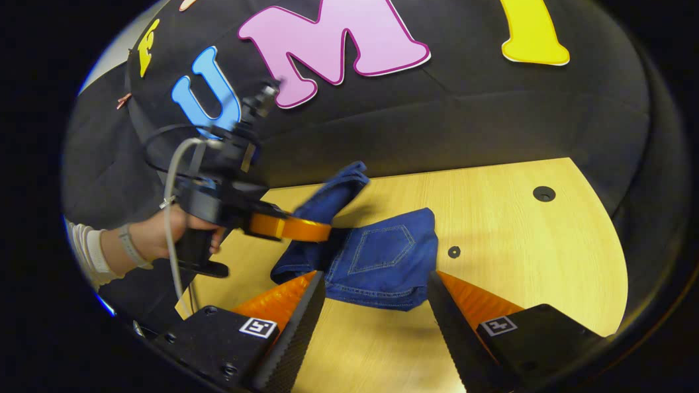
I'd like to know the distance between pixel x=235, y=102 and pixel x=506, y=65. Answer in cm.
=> 66.4
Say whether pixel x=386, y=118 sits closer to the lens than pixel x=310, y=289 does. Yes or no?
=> No
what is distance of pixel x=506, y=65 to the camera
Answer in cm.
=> 23.6
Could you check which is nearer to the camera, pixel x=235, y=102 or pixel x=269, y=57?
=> pixel x=269, y=57
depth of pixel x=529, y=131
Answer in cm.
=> 32.4
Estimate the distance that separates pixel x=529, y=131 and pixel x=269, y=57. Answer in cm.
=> 62.3
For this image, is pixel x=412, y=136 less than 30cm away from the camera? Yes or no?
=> No
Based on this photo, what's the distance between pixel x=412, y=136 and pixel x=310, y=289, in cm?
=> 44.5
